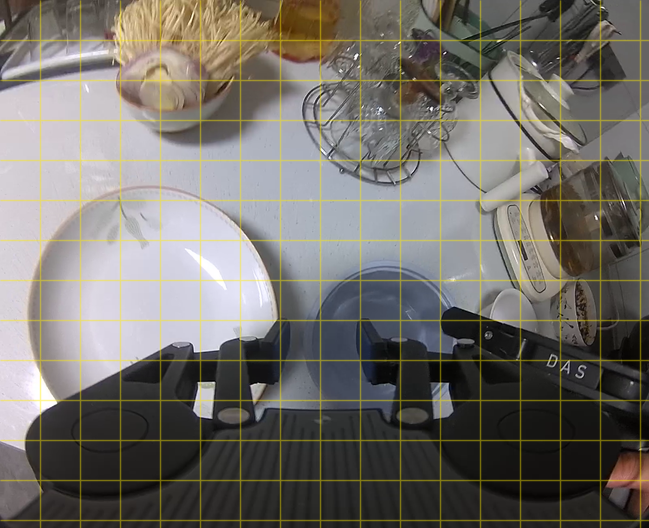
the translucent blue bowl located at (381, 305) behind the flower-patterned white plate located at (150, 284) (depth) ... 5.1 cm
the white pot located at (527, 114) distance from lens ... 28.8 cm
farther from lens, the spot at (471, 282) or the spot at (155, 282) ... the spot at (471, 282)
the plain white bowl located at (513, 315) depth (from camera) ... 33.4 cm
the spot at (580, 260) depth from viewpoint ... 34.1 cm
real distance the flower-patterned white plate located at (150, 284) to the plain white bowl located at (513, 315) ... 39.9 cm
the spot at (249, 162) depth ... 29.0 cm
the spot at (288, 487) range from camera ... 4.0 cm
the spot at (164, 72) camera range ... 18.1 cm
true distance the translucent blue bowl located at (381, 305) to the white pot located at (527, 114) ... 30.0 cm
